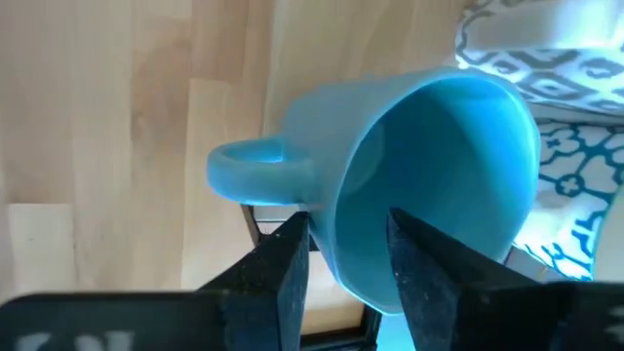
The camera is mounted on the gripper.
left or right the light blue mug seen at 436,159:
Right.
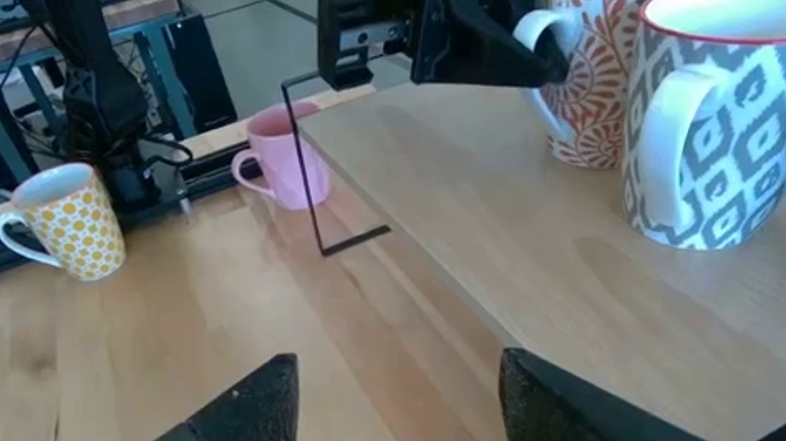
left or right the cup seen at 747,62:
Right.
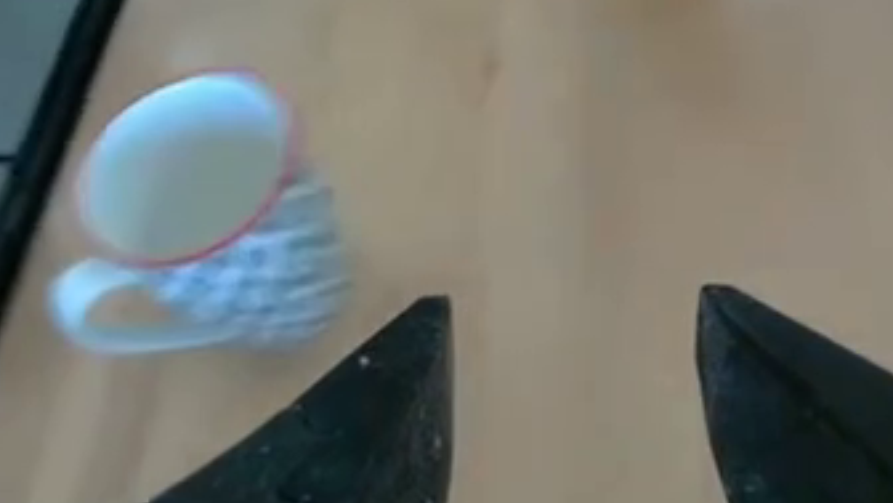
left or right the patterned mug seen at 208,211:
Left.
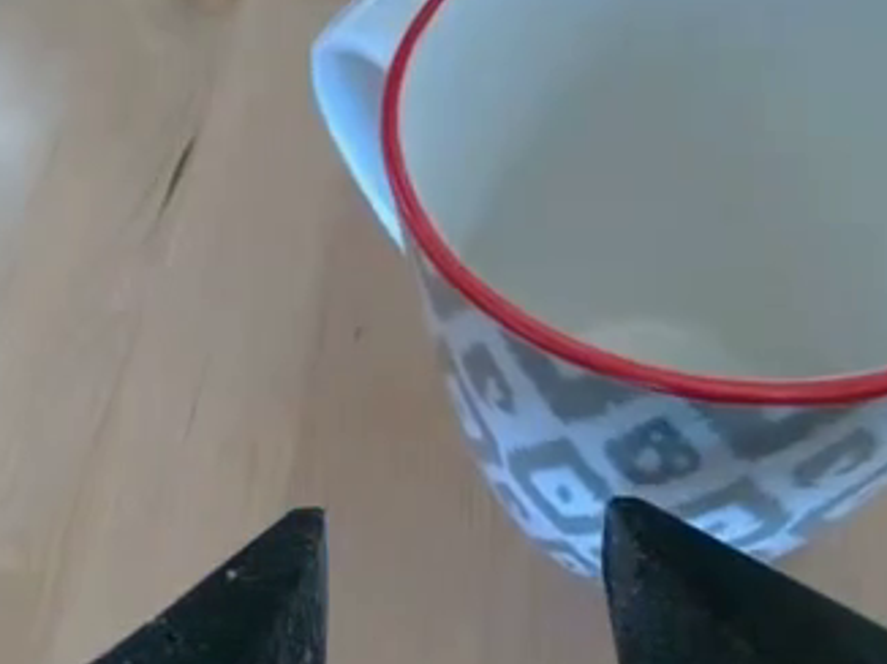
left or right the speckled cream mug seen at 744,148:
Right.
